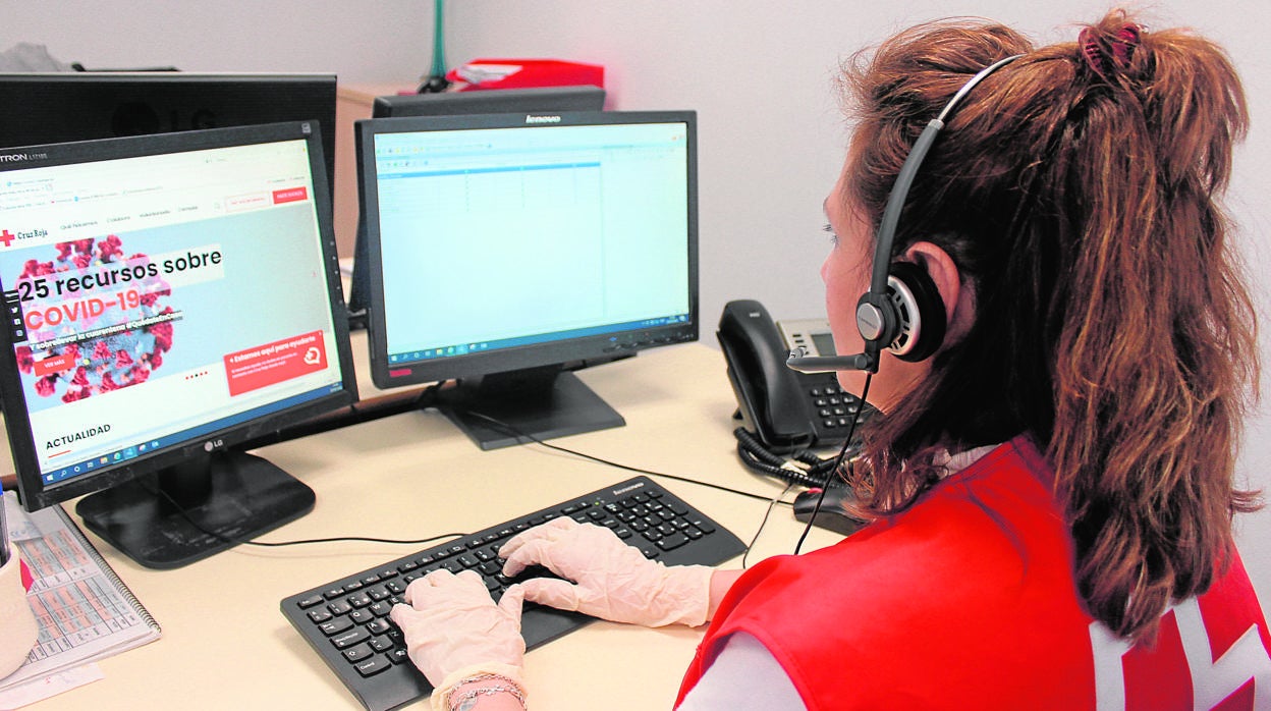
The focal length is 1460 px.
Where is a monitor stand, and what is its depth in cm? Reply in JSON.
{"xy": [195, 509], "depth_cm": 129.8}
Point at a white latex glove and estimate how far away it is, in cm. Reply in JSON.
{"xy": [605, 577], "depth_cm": 116.7}
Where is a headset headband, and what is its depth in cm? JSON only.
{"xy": [890, 220], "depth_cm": 92.3}
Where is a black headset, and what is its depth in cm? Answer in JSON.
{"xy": [897, 284], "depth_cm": 92.8}
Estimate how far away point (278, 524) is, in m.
1.289
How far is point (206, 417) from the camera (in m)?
1.256
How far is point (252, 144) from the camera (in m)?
1.254
